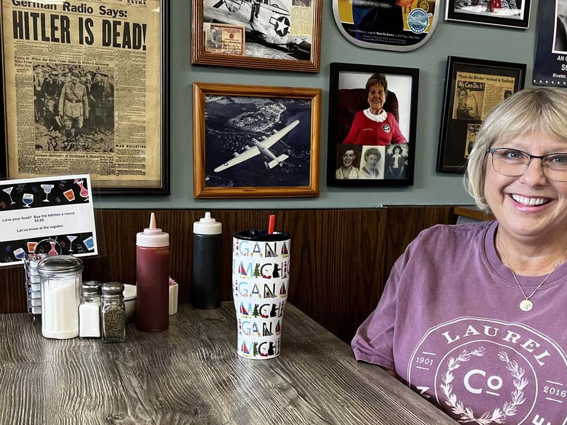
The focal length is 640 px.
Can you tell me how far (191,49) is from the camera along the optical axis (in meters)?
1.82

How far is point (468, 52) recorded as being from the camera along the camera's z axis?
2131mm

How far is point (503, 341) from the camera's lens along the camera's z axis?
1.27m

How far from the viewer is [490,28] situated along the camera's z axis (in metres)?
2.15

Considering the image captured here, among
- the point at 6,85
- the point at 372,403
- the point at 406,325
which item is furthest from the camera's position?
the point at 6,85

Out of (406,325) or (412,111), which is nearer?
(406,325)

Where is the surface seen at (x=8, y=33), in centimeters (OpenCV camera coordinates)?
(-70, -45, 168)

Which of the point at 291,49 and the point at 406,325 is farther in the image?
the point at 291,49

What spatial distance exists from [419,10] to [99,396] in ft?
5.03

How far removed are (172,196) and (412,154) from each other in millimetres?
794

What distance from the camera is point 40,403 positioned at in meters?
1.08

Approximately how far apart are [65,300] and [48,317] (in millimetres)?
56

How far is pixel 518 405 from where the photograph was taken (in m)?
1.23

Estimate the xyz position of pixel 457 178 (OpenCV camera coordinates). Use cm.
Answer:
(60, -12, 218)

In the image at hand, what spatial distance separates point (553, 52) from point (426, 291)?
1.27 metres

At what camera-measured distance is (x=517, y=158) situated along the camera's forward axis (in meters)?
1.37

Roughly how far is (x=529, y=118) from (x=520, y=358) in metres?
0.51

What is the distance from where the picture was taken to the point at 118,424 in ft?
3.30

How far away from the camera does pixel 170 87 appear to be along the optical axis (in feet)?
5.93

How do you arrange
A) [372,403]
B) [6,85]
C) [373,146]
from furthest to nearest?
[373,146] > [6,85] > [372,403]

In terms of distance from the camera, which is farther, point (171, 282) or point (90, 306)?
point (171, 282)

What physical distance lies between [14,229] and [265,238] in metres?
0.76

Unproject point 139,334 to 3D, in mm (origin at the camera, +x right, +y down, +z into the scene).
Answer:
(-335, 287, 1485)
